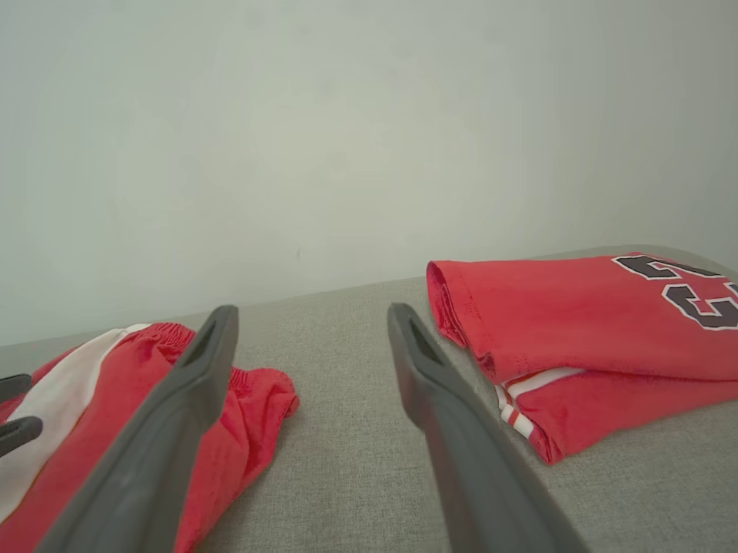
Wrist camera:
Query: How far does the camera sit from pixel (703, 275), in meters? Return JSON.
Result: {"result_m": 0.303}
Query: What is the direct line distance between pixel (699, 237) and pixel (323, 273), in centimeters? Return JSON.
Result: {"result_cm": 55.0}
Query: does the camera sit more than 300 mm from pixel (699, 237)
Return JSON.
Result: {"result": true}
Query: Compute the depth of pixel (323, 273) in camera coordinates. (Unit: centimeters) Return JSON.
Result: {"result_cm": 58.1}
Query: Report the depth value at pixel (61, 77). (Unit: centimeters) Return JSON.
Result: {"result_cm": 44.3}
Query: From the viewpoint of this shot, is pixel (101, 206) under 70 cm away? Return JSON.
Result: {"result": true}
